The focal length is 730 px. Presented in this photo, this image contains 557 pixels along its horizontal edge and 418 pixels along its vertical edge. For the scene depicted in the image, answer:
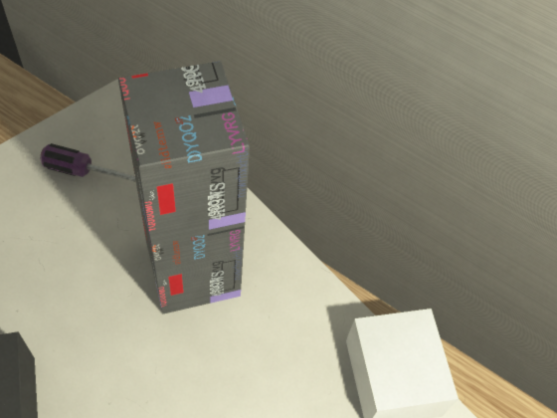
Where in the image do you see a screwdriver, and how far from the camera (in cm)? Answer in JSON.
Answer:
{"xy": [74, 162], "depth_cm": 62.1}

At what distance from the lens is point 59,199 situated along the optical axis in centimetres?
62.3

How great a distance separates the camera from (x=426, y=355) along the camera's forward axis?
0.524 metres

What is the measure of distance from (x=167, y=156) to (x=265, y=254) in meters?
0.217

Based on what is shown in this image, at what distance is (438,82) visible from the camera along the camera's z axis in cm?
82.3

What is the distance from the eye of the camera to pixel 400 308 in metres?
1.229

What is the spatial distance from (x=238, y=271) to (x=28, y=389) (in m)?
0.171

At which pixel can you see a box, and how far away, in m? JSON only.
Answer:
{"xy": [189, 180], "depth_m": 0.429}

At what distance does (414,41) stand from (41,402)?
1.752 ft

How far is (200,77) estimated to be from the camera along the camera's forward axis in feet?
1.451

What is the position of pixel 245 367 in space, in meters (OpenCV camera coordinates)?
(-0.026, 0.122, 0.555)

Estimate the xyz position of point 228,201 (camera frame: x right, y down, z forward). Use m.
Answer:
(-0.032, -0.005, 0.461)

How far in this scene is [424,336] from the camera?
532 millimetres

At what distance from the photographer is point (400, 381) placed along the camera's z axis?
20.17 inches

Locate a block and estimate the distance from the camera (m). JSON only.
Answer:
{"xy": [400, 368], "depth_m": 0.518}

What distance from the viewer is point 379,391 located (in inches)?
19.97
